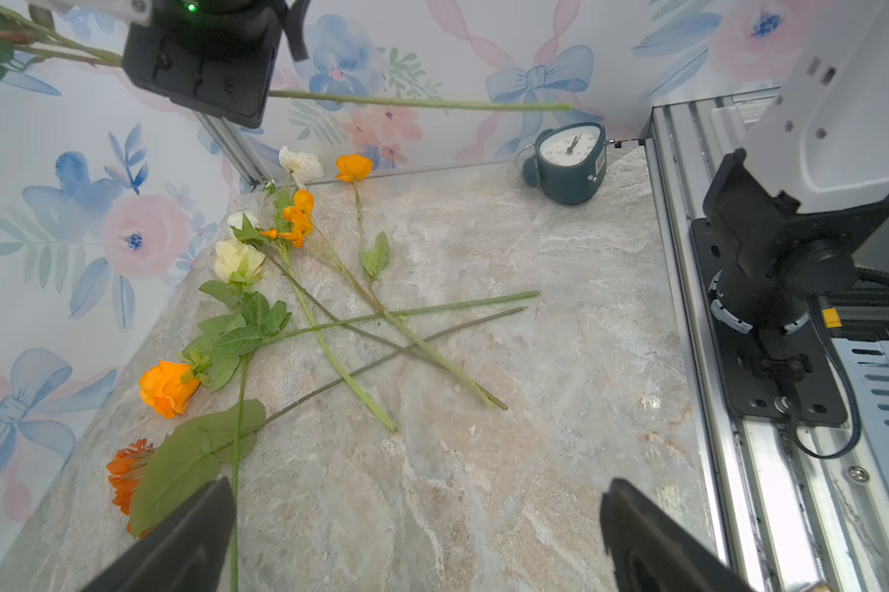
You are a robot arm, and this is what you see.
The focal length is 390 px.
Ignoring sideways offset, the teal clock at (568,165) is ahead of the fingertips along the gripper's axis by 0.395 metres.
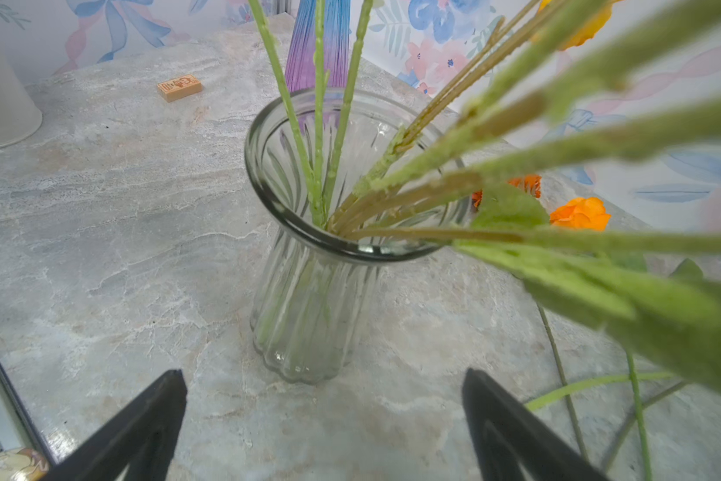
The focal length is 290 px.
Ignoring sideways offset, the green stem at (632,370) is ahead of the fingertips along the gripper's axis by 0.163 metres.
